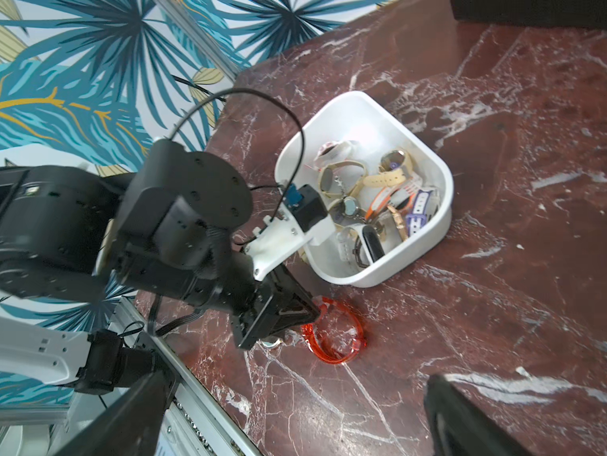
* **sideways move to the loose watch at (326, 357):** right: 43 mm
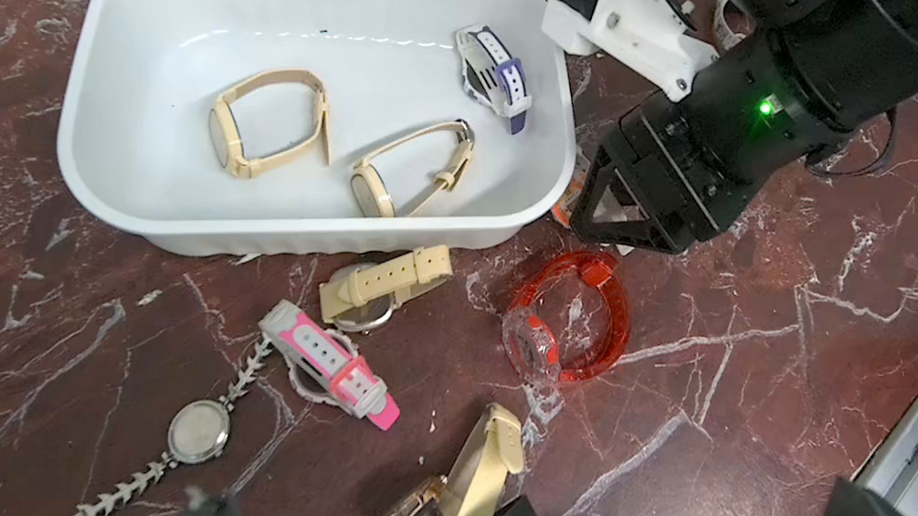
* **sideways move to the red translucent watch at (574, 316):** right: 25 mm
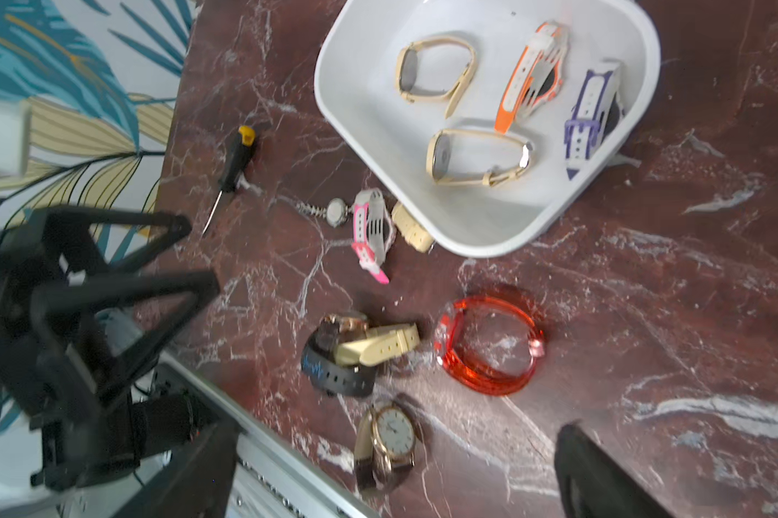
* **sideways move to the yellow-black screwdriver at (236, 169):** left: 199 mm
